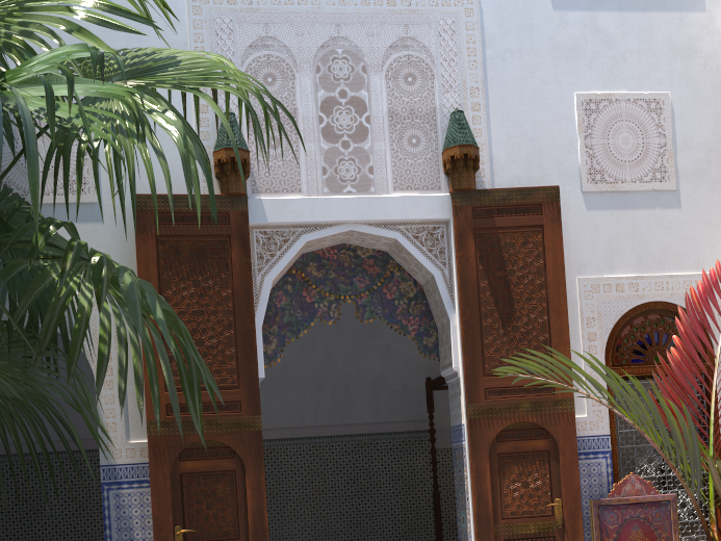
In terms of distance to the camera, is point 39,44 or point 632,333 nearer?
point 39,44

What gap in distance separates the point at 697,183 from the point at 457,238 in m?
1.46

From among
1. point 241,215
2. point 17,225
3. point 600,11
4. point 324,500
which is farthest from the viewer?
point 324,500

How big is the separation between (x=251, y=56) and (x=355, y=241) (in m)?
1.09

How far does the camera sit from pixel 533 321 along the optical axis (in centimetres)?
489

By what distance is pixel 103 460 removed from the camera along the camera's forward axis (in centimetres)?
446

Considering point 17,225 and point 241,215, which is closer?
point 17,225

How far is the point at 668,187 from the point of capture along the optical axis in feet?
17.4

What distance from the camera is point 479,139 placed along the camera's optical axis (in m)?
5.18

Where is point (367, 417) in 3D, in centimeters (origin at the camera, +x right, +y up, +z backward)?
(6, -121, -752)

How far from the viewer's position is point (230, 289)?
15.4 ft

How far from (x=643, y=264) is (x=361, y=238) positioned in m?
1.57

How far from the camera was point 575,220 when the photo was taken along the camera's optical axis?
204 inches

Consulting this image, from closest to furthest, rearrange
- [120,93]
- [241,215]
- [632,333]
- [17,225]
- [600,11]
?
[120,93] < [17,225] < [241,215] < [632,333] < [600,11]

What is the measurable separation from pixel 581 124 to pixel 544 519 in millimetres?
2178

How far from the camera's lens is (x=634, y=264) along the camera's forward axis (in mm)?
5176

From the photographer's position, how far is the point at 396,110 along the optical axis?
5.14 meters

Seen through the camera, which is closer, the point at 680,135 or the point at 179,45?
the point at 179,45

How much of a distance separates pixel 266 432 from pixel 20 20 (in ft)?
14.7

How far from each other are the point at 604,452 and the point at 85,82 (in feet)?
10.8

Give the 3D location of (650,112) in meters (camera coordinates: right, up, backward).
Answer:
(1.61, 0.85, -5.39)

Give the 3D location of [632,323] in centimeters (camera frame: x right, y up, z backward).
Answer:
(150, -29, -512)

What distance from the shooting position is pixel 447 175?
5.09 meters
